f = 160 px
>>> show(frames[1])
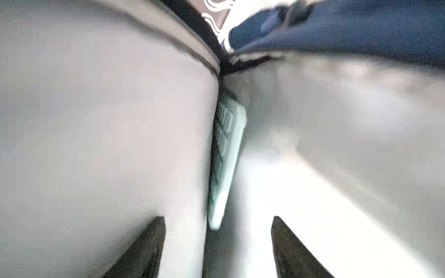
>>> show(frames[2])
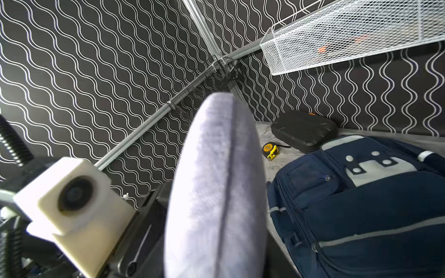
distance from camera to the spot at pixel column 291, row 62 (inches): 20
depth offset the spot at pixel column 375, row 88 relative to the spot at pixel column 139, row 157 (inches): -9
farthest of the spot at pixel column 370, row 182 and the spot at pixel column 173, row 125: spot at pixel column 173, row 125
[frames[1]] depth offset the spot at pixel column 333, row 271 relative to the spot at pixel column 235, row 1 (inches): -7
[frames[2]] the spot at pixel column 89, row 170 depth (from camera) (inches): 5
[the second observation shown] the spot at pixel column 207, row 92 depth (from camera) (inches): 36
